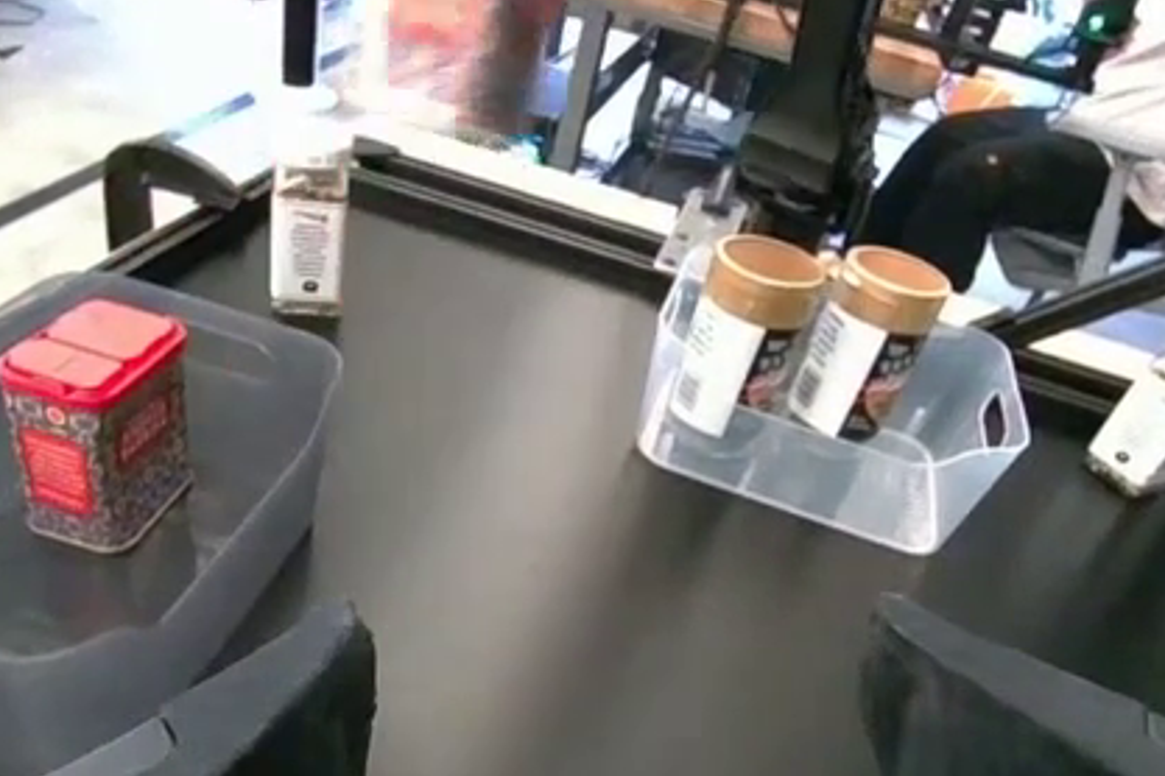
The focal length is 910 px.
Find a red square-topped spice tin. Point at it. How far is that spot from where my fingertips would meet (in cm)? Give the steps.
Where the fingertips would meet: at (614, 646), depth ~ 11.0 cm
Red square-topped spice tin: at (90, 372), depth ~ 34.0 cm
Ahead = object depth - fingertip depth = 34.0 - 11.0 = 23.0 cm
Right of the fingertips ~ -17.6 cm
Down from the fingertips ~ -6.3 cm
Straight-line distance = sqrt(ahead**2 + right**2 + down**2) = sqrt(23.0**2 + (-17.6)**2 + (-6.3)**2) = 29.6 cm
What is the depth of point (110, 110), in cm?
306.7
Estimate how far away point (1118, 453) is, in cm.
60.2
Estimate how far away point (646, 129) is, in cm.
316.5
